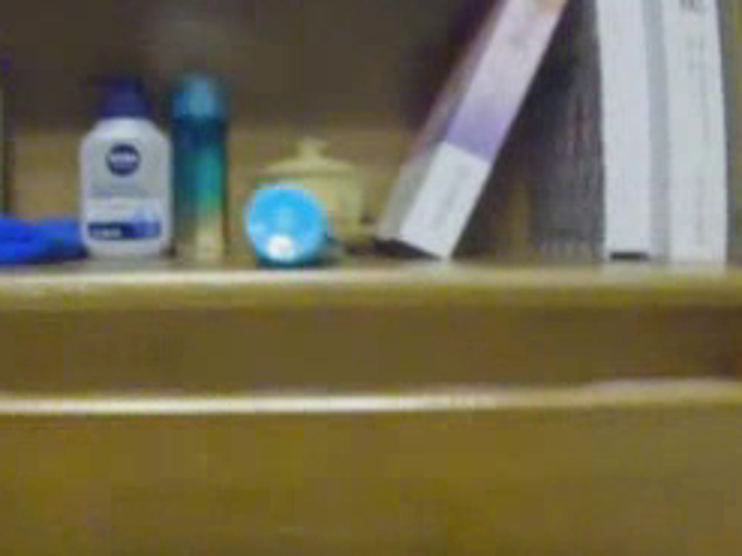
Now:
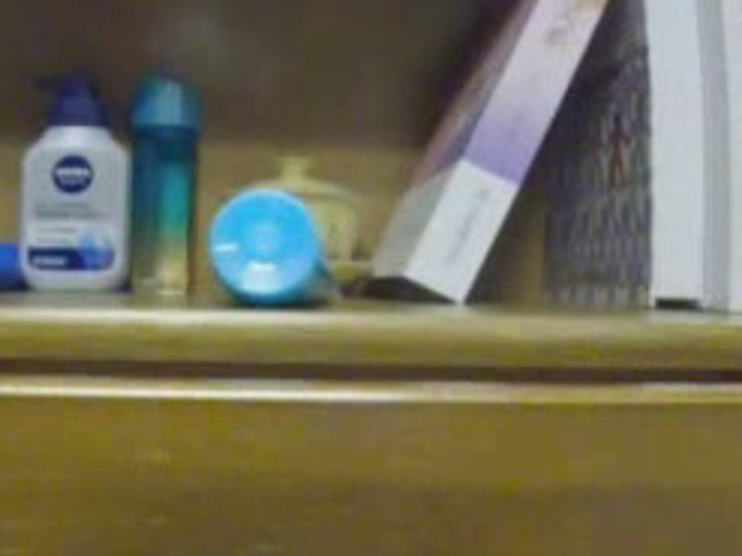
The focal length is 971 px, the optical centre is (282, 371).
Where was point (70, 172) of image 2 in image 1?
[120, 158]
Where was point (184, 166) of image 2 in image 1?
[217, 149]
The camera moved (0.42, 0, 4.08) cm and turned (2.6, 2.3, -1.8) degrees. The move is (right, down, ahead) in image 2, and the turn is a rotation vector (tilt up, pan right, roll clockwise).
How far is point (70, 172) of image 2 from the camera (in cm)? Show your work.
In image 1: (120, 158)
Lens distortion: too large to triangulate
Depth ≈ 58.8 cm
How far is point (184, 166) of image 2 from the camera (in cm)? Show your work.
In image 1: (217, 149)
Lens distortion: too large to triangulate
Depth ≈ 61.6 cm
